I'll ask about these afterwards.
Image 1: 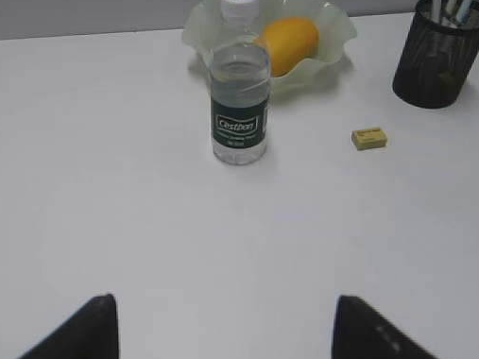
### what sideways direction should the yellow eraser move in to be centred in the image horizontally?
Left

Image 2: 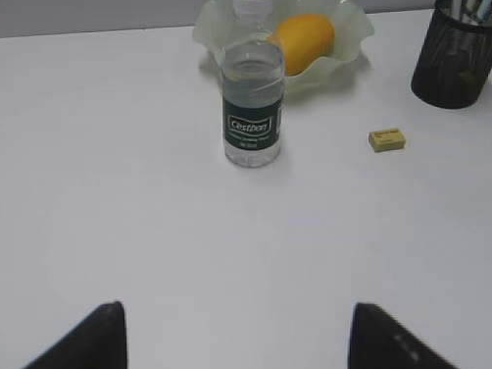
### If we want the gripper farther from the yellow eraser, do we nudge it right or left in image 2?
Left

